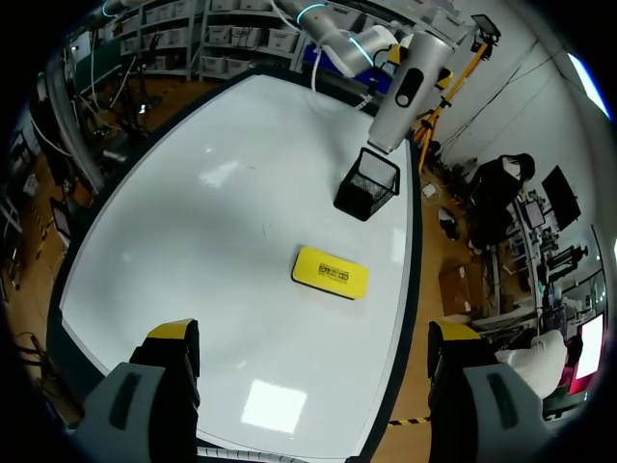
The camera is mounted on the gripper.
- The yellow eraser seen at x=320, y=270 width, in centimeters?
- 5.0 cm
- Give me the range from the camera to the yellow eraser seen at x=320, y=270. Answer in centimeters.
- 28.2 cm
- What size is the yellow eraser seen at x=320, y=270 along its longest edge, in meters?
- 0.110 m
